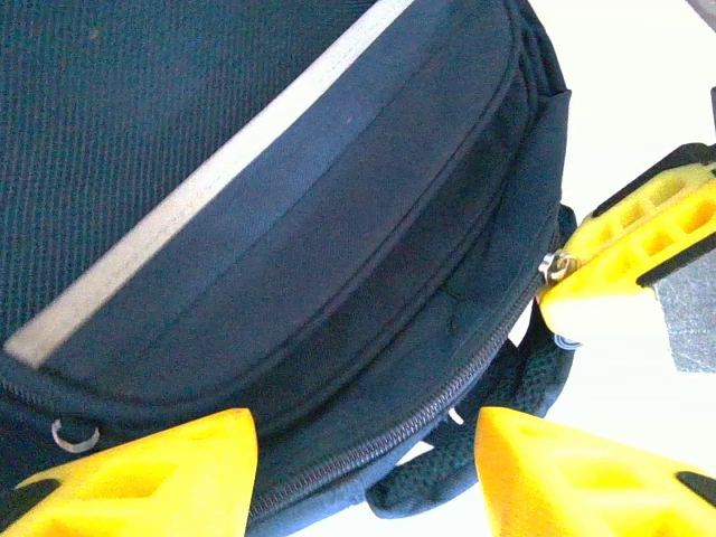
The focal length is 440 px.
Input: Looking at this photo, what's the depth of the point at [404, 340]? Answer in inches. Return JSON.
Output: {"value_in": 6.3}
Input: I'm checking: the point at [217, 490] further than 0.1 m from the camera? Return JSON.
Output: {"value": false}
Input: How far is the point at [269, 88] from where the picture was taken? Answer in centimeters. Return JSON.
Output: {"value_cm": 14.9}
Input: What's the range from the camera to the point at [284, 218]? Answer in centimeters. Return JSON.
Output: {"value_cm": 14.2}
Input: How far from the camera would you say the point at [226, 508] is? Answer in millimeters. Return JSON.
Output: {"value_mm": 76}
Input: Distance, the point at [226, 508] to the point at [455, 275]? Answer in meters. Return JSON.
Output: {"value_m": 0.121}
